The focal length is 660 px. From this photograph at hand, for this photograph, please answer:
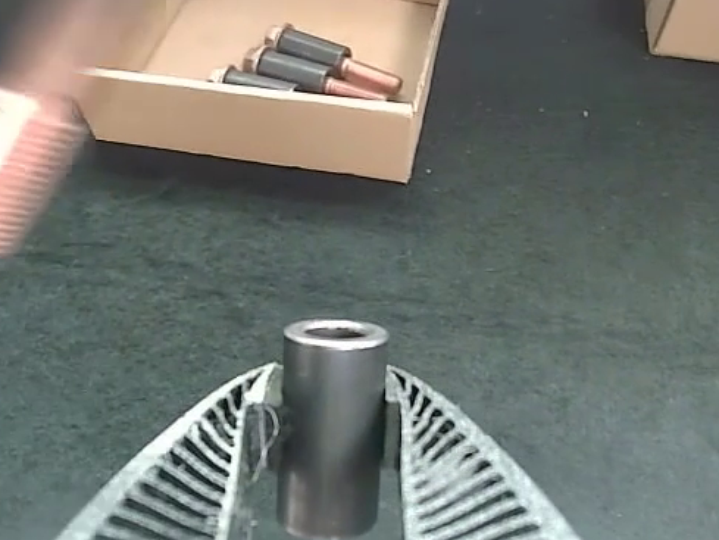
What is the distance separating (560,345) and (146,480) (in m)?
0.189

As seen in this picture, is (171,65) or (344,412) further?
(171,65)

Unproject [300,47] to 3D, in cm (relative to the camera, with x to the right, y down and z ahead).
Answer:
(-3.0, -11.5, 34.6)

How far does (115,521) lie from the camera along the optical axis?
3.53 inches

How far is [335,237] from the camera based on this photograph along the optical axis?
0.288 metres

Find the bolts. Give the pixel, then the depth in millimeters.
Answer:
(312, 64), 339 millimeters

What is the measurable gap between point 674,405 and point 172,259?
20.4 cm

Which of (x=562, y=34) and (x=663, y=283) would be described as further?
(x=562, y=34)

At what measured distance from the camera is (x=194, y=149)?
0.321m

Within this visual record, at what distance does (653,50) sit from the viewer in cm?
37.5

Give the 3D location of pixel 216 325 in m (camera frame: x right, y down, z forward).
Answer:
(-0.056, 0.022, 0.259)

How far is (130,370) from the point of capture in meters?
0.247

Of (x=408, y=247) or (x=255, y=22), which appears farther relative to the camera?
(x=255, y=22)

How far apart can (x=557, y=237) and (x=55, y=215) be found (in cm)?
22.2

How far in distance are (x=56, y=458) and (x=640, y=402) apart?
0.670 ft

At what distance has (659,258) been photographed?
11.07 inches

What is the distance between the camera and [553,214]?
297 millimetres

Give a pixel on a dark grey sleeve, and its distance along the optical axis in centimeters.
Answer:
(334, 423), 12.0 centimeters

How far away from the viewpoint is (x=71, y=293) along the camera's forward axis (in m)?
0.271
